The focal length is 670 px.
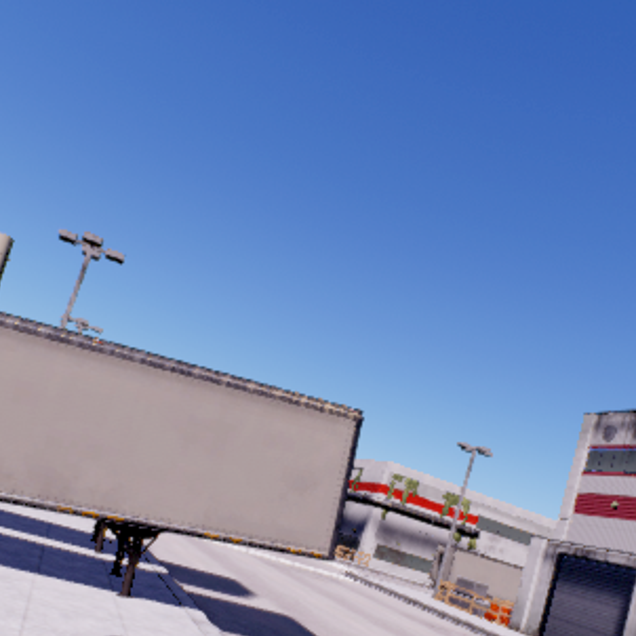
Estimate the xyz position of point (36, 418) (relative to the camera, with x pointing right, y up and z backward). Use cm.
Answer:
(-440, -165, -1059)

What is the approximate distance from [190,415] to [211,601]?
577cm

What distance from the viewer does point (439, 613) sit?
3024 centimetres

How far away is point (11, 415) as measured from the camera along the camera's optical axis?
10.5 metres

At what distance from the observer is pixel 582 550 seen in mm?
29927

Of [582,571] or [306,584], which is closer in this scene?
[306,584]

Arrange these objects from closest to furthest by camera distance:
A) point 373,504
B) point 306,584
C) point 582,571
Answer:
1. point 306,584
2. point 582,571
3. point 373,504

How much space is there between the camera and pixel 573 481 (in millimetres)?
43594

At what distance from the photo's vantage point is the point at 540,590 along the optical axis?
31189 mm

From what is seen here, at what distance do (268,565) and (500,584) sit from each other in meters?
24.0

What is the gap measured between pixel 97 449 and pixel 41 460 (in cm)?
86

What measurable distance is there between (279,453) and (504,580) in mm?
41372

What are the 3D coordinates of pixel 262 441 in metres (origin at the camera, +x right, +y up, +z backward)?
(-0.98, -2.25, -11.75)

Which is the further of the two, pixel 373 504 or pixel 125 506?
pixel 373 504

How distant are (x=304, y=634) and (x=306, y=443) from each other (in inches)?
192

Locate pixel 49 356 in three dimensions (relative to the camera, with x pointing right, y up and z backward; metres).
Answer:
(-4.23, -0.72, -10.85)

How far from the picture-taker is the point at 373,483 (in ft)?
228

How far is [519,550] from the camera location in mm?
71689

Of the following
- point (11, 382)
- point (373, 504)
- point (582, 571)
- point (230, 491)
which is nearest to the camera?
point (11, 382)

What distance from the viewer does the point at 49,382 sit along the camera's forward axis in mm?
10771

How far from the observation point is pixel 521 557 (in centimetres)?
7166

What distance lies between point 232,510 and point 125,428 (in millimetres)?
2277

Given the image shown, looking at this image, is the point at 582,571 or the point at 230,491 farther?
the point at 582,571
